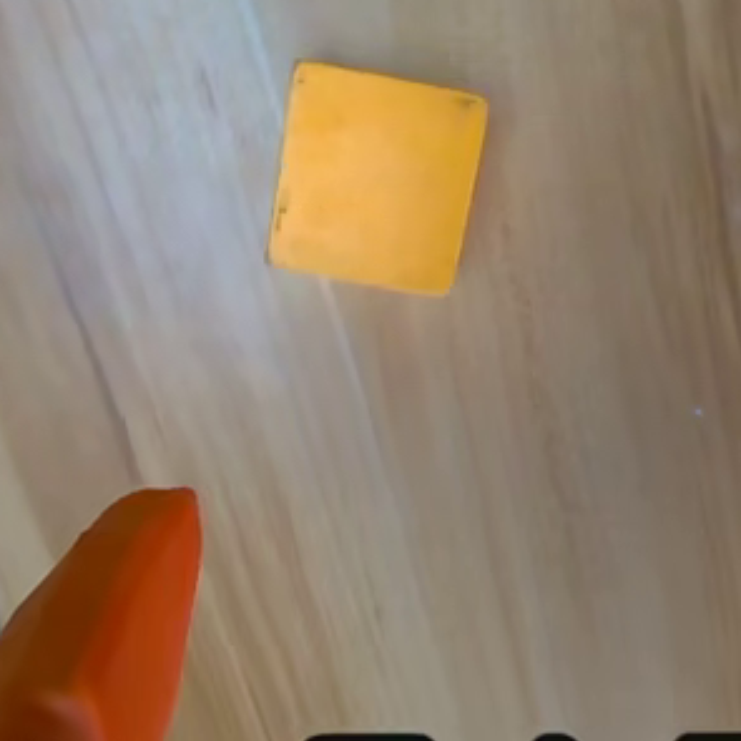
1. will need to grip the cube @ (378, 179), how wide is it
roughly 1.5 in
2. Give me the depth of the cube @ (378, 179).
The camera is 7.6 in from the cube @ (378, 179).
